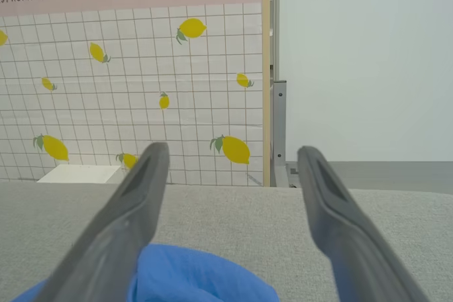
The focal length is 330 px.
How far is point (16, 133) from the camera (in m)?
1.075
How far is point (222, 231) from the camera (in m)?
0.375
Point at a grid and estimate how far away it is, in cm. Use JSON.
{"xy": [102, 113], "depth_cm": 100.8}
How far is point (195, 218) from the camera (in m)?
0.405
